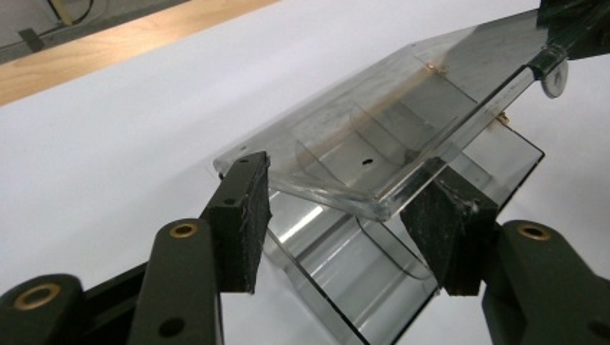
<question>Checking: how far is the surface at (571, 111) from my camera right now?
A. 30.7cm B. 18.6cm</question>
<answer>A. 30.7cm</answer>
<question>How far is the surface at (275, 292) from me, looking through this camera?
A. 34.3cm B. 10.4cm C. 18.9cm</question>
<answer>C. 18.9cm</answer>
<question>Is the camera closer to the surface at (128, 17) than to the surface at (243, 222)?
A. No B. Yes</question>
<answer>A. No</answer>
<question>What depth does the camera see the surface at (163, 210) at?
A. 20.7cm B. 32.3cm</question>
<answer>A. 20.7cm</answer>
<question>Camera distance of the surface at (239, 328)?
A. 17.7cm B. 9.6cm C. 32.6cm D. 60.0cm</question>
<answer>A. 17.7cm</answer>
